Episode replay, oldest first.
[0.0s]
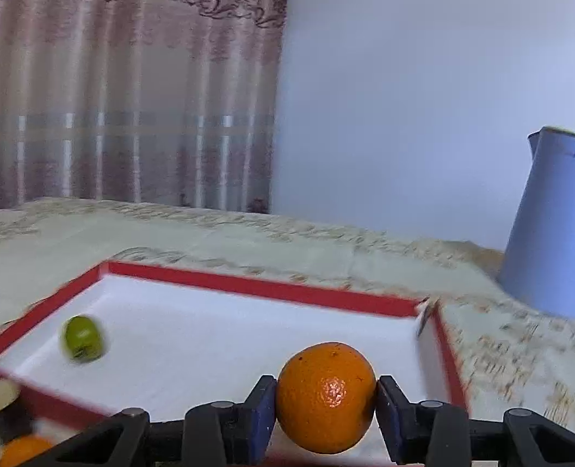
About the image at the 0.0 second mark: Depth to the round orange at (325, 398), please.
0.115 m
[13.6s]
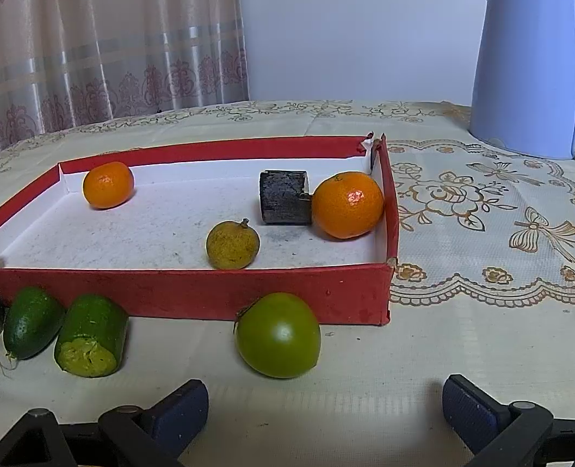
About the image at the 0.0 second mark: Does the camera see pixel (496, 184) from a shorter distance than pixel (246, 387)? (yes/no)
no
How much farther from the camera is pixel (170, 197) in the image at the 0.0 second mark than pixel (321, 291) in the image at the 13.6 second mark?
0.981 m
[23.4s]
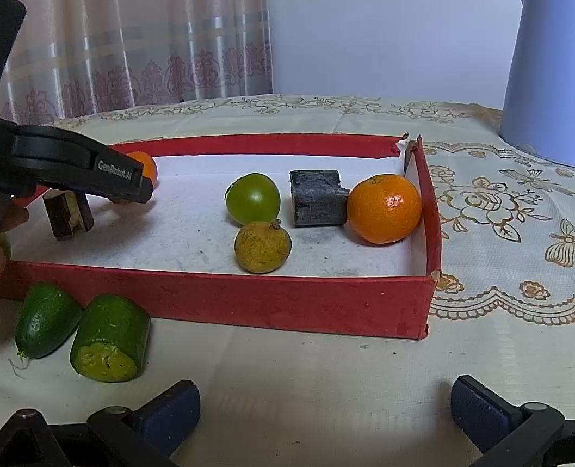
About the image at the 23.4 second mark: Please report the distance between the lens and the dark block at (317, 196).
0.248 m
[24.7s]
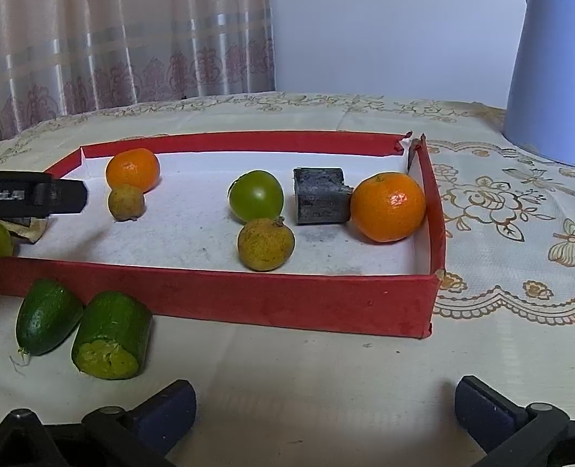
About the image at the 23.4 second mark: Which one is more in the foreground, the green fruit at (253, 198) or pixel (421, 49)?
the green fruit at (253, 198)
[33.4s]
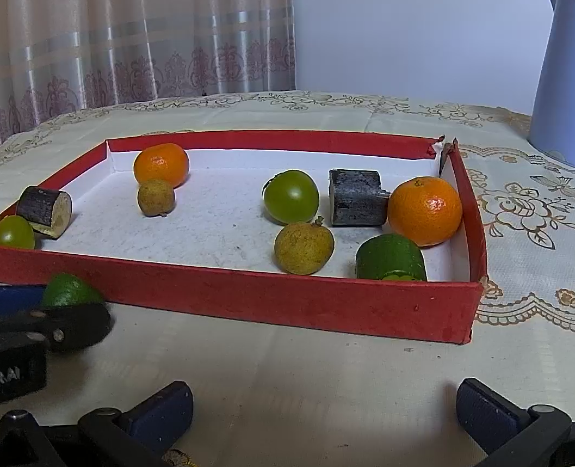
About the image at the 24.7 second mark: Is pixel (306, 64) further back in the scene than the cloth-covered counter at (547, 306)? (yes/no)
yes
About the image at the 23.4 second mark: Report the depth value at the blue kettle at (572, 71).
0.344 m
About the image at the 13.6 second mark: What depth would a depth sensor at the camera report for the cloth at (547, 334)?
0.170 m
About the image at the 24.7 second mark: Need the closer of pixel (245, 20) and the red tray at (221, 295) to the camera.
the red tray at (221, 295)
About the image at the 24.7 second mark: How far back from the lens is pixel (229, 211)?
0.289 m
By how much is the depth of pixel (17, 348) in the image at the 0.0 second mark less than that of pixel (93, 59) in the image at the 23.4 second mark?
0.705 m
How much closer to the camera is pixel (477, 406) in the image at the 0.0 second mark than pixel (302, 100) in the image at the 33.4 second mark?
0.346 m
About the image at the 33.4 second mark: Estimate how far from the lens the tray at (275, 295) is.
0.174 m
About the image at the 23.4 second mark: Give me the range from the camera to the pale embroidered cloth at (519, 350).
0.162 m
